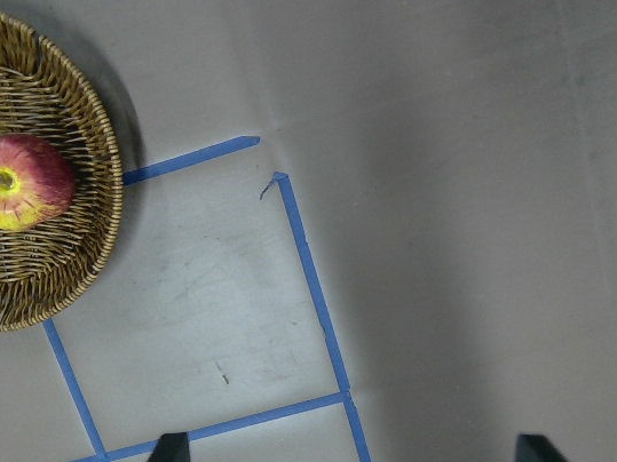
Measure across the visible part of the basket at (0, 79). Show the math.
True size ≈ 22.6 cm
Edges: (25, 24), (25, 326)
Apparent size = 326 - 24 = 302 px
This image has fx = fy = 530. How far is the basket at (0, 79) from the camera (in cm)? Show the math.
Depth = focal length × true size / apparent size = 530 × 22.6 / 302 = 39.7 cm
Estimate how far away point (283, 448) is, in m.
0.481
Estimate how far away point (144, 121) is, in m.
0.422
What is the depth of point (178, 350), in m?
0.463
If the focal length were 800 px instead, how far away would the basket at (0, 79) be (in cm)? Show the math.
Depth = focal length × true size / apparent size = 800 × 22.6 / 302 = 59.9 cm
